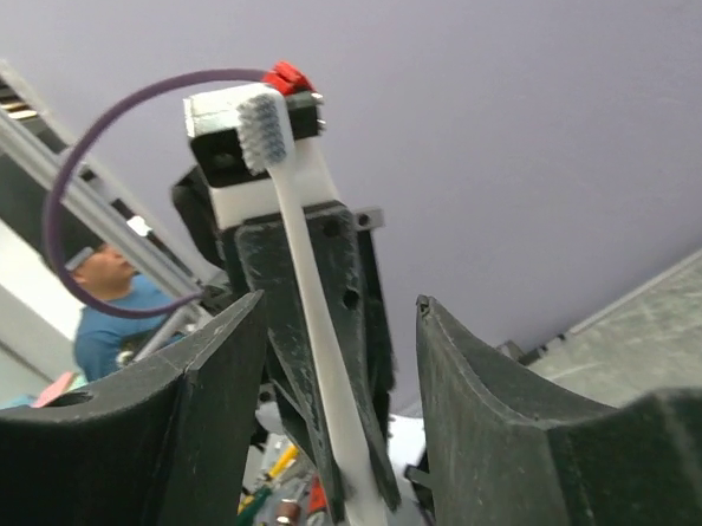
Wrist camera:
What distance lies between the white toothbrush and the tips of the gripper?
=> About 6.2 centimetres
